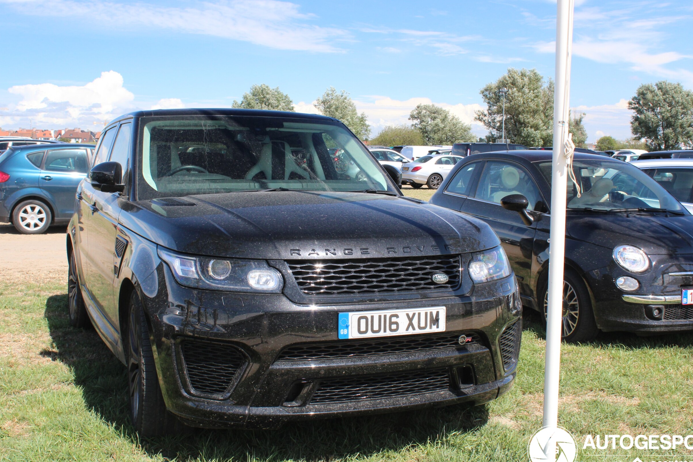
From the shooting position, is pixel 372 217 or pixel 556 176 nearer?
pixel 556 176

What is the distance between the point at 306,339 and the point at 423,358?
0.53 meters

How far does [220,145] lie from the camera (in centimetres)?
383

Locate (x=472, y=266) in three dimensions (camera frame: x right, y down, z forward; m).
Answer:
(0.59, 0.17, 2.89)

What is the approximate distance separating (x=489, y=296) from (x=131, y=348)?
5.85 feet

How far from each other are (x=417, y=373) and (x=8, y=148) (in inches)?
476

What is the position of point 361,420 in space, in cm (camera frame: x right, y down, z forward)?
(8, 101, 330)

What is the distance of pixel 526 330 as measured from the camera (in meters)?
5.15

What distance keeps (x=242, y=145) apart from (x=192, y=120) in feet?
1.17

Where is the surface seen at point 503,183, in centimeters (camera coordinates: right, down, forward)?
(151, -46, 595)

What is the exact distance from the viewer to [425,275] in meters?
2.76

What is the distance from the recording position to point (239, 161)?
12.5ft

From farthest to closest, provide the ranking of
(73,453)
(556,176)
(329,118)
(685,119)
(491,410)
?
(685,119), (329,118), (491,410), (73,453), (556,176)

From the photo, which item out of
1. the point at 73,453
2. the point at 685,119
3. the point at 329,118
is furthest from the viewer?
the point at 685,119

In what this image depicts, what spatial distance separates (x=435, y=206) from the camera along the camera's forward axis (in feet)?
11.5

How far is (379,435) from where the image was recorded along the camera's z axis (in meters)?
3.14

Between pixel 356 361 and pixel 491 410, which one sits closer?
pixel 356 361

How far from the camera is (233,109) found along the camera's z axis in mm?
4130

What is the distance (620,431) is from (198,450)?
7.13 feet

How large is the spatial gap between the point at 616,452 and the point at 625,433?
0.26 metres

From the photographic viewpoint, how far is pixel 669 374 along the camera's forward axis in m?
4.10

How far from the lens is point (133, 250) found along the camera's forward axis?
3.06 m

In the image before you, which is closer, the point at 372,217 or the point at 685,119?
the point at 372,217
